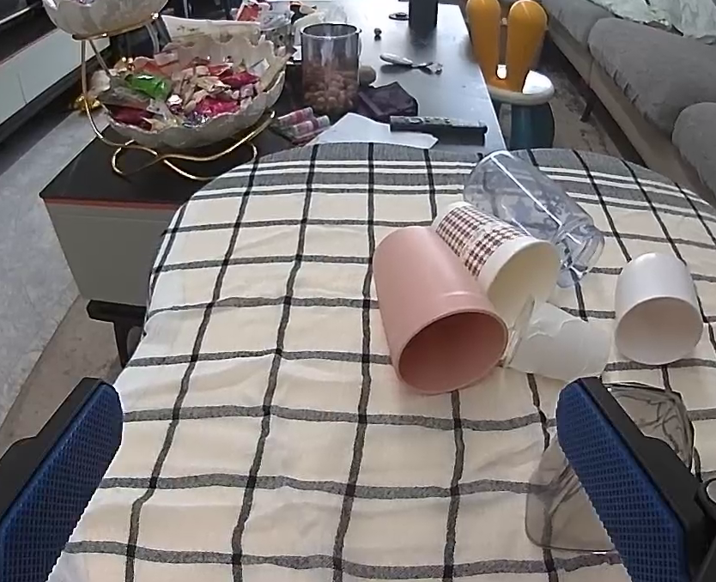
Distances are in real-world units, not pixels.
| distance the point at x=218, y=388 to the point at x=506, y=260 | 21.1 centimeters |
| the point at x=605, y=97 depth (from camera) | 153.9 centimeters |
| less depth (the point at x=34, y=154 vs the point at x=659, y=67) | the point at x=659, y=67 |
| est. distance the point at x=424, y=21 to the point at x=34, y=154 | 144.1 centimeters |
